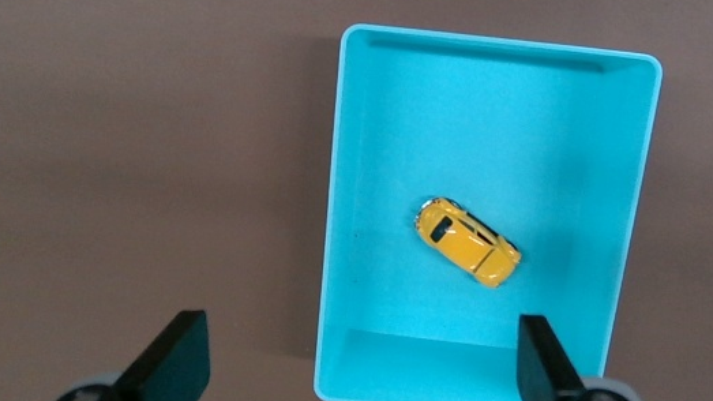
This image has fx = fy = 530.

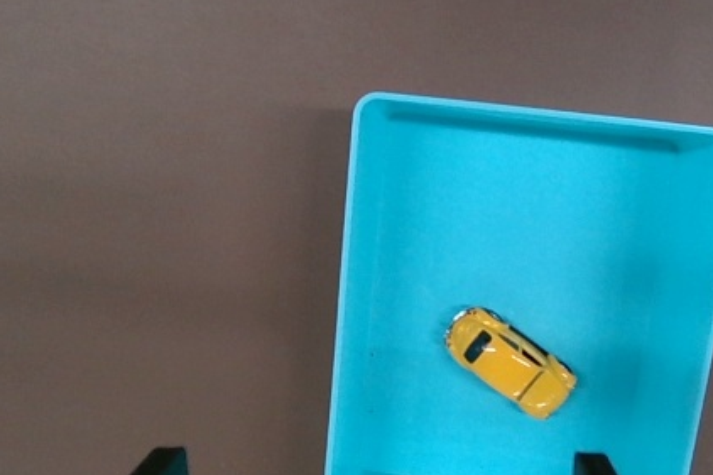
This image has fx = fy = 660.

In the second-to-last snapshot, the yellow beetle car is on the right.
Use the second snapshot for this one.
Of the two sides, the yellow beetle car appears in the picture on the right.
